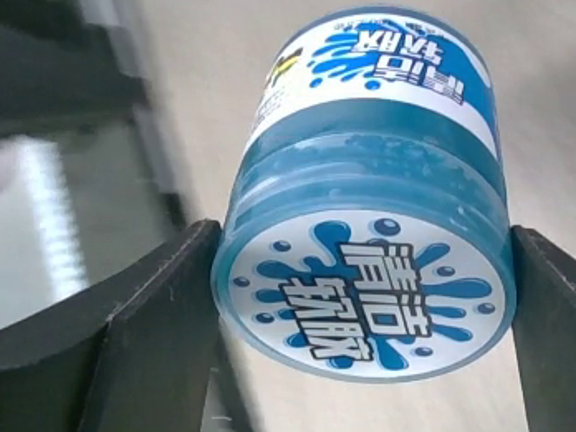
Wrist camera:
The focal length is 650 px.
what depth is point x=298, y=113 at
Approximately 13.7 centimeters.
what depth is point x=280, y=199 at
Approximately 12.1 centimeters.
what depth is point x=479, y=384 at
Approximately 28.1 centimeters.
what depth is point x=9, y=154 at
Approximately 57.9 centimeters.
